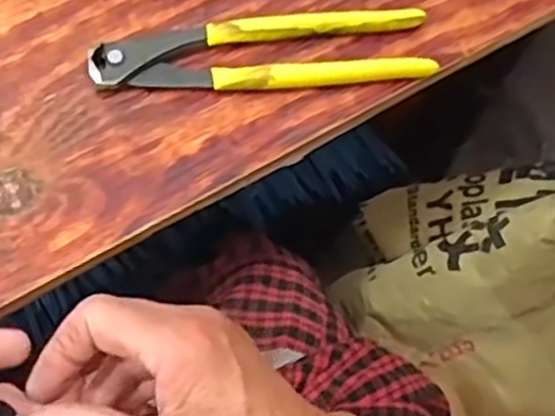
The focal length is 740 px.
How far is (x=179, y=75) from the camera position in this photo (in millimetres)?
442

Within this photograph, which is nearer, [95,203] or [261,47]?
[95,203]

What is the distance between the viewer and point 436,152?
1.121m

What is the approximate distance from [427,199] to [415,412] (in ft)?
1.287

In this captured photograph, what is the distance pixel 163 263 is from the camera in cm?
101.3

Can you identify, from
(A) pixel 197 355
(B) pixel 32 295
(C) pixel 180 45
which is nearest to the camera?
(A) pixel 197 355

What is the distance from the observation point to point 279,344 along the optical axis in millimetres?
598

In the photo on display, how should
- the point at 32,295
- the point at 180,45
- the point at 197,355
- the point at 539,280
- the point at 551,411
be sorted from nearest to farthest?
the point at 197,355 → the point at 32,295 → the point at 180,45 → the point at 539,280 → the point at 551,411

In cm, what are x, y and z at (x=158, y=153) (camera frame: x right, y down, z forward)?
(-6.9, -3.2, 42.4)

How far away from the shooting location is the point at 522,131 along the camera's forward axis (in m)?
1.180

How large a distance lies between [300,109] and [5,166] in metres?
0.175

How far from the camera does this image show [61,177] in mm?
413

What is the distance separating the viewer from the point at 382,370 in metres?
0.591

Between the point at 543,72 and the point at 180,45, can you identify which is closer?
the point at 180,45

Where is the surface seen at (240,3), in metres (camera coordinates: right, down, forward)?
(-0.024, -0.131, 0.470)

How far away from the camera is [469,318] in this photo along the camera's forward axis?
79.4cm

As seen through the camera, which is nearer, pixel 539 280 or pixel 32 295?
pixel 32 295

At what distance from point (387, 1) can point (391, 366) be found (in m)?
0.291

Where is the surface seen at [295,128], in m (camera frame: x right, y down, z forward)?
(0.011, -0.047, 0.437)

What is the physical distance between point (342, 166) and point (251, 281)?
0.454 m

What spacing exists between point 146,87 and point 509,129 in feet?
2.929

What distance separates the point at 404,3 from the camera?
480 mm

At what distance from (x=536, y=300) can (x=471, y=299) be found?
63mm
